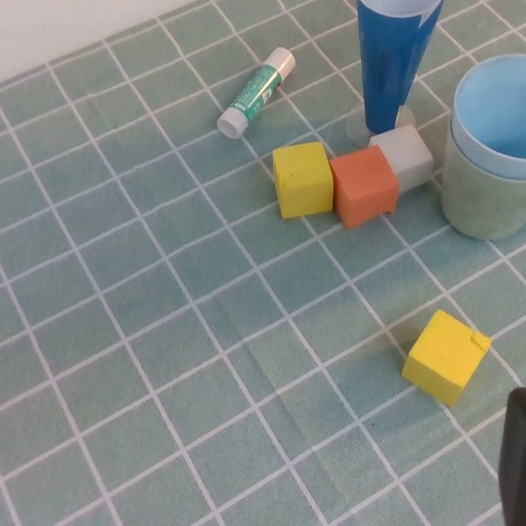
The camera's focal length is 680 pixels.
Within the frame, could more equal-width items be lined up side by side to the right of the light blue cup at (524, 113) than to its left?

no

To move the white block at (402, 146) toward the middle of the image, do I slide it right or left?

left

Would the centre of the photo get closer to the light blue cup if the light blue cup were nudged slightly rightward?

no

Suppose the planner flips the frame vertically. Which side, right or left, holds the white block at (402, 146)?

right

